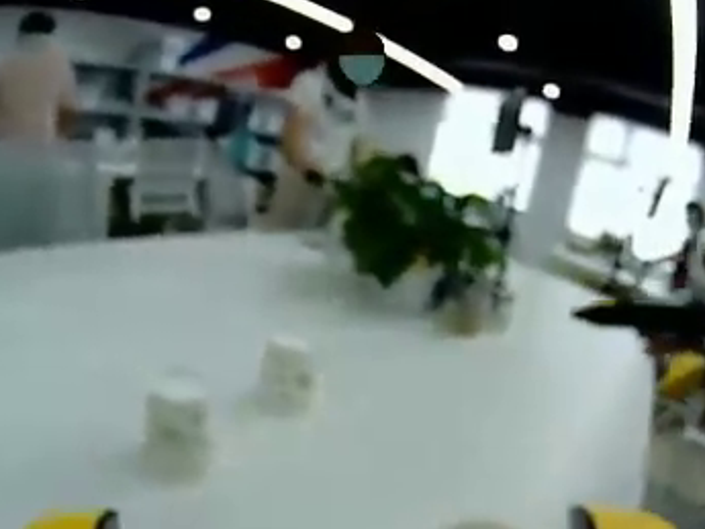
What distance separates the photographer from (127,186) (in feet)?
8.420

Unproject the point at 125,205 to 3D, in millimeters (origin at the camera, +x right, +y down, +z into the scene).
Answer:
(-1474, -433, 2573)

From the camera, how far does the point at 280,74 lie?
5628 millimetres

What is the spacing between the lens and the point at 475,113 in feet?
17.462

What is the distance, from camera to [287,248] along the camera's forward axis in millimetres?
1234

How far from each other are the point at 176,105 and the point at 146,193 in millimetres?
2722

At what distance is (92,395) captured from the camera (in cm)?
40.4

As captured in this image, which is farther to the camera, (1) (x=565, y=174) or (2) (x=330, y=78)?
(1) (x=565, y=174)

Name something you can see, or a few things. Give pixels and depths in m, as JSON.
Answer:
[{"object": "potted plant", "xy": [411, 225], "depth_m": 0.771}, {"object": "white desk", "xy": [3, 419], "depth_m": 0.316}]

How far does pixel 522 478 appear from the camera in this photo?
424mm

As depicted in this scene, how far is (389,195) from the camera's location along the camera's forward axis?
81.8 cm

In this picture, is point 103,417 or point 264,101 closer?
point 103,417

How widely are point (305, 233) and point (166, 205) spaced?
1665mm

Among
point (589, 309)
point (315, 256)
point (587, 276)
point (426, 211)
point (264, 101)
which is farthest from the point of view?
point (264, 101)

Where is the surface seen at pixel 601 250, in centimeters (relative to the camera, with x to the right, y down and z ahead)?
(250.9, -22.3, 388.6)

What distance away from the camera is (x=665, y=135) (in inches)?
157.38

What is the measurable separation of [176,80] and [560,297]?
16.207ft

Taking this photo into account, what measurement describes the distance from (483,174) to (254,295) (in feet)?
16.137
